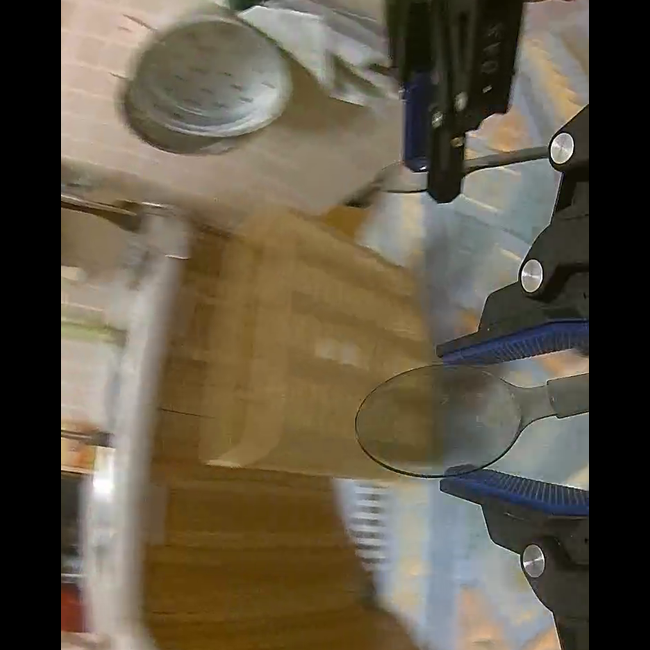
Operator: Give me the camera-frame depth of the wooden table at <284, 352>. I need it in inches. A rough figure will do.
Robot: 10
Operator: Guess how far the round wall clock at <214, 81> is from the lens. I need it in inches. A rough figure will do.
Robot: 26
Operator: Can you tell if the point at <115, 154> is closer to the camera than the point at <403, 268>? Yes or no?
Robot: No.
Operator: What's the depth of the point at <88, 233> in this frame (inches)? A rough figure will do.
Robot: 45
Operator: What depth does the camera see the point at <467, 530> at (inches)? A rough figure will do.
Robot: 10
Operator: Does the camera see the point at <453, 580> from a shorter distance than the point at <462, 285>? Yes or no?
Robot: Yes.
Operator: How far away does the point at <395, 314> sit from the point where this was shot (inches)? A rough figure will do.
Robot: 13
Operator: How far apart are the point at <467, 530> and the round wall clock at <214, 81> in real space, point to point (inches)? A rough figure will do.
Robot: 31
